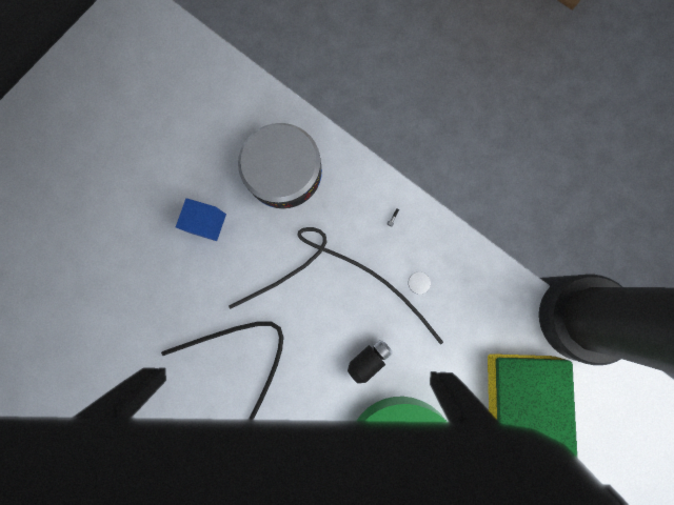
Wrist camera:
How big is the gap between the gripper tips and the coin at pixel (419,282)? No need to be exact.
27 centimeters away.
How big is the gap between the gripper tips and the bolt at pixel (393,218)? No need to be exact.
28 centimeters away.
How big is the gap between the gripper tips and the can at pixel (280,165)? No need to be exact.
27 centimeters away.
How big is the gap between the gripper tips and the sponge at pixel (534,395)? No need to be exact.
31 centimeters away.
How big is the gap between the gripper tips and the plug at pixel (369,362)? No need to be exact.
24 centimeters away.
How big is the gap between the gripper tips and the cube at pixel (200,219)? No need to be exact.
27 centimeters away.
